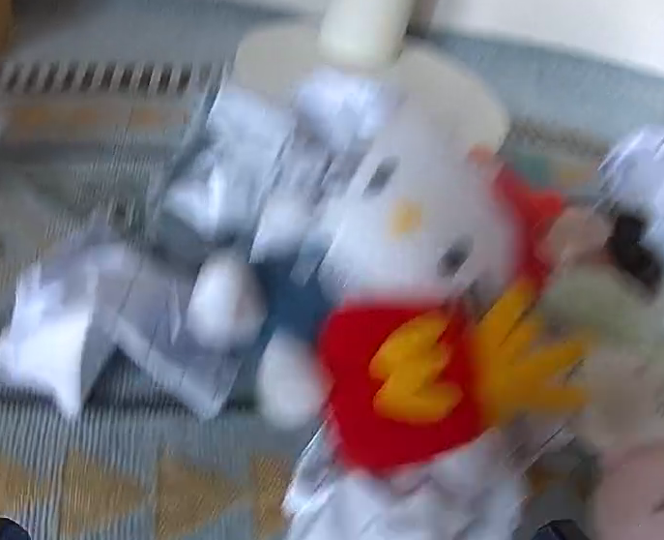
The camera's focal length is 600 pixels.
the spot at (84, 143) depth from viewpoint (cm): 25.8
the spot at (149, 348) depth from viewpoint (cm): 15.3
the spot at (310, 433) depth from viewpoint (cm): 18.0
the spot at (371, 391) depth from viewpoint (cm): 13.2
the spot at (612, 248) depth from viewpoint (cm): 23.1
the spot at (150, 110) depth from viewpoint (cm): 28.8
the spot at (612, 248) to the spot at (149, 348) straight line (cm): 18.7
